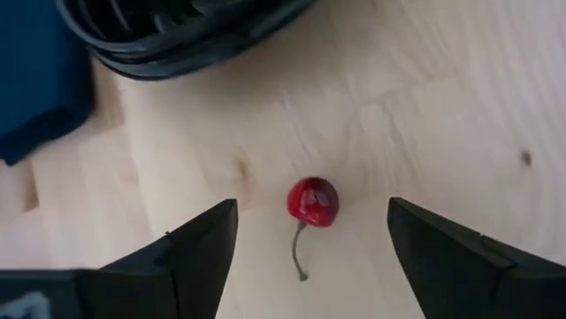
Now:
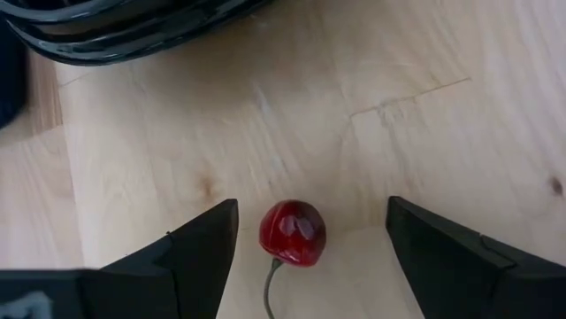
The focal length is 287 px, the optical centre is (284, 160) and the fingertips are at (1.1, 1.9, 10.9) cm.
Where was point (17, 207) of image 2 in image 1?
[94, 190]
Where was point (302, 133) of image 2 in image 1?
[318, 122]
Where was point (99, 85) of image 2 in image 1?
[153, 92]
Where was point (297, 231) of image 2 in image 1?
[316, 201]
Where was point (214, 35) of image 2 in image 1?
[247, 51]
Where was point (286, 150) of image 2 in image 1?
[305, 137]
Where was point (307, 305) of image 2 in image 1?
[326, 255]
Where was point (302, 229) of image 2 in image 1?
[320, 199]
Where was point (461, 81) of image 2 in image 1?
[449, 75]
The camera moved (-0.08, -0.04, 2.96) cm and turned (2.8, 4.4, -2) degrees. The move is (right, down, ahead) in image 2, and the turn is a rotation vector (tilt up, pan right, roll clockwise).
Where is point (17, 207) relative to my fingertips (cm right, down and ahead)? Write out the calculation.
Match in image 1: (94, 190)
Lens distortion: small
Corrected for the turn = (94, 190) rotated by (-2.8, -4.4, 2) degrees = (58, 199)
Disparity in x = 58 - 17 = 41 px
Pixels from centre = 58 - 284 = -226 px
Depth = (focal length · move right - pixels from centre · move ahead) / disparity = (287 · (-0.08) - (-226) · 2.96) / 41 = (-22.96 - (-668.96)) / 41 = 646 / 41 = 15.8 cm
Right of the camera ≈ -14.9 cm
Down from the camera ≈ 2.6 cm
Offset = (right, down, depth) - fingertips = (-14.9, 2.6, 15.8) - (1.1, 1.9, 10.9) = (-16.0, 0.7, 4.9) cm
Between the fingers? no
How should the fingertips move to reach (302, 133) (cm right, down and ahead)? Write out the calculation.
Match in image 1: (318, 122)
Lens distortion: small
Corrected for the turn = (318, 122) rotated by (-2.8, -4.4, 2) degrees = (297, 137)
Disparity in x = 297 - 302 = -5 px, too small to triangulate
Estimated depth ≈ 12.0 cm
Right of the camera = (x - centre x) · depth / focal length = (302 - 284) · 12.0 / 287 = 0.8 cm
Down from the camera = (y - centre y) · depth / focal length = (133 - 160) · 12.0 / 287 = -1.1 cm
Offset = (right, down, depth) - fingertips = (0.8, -1.1, 12.0) - (1.1, 1.9, 10.9) = (-0.3, -3.0, 1.1) cm
Between the fingers? no
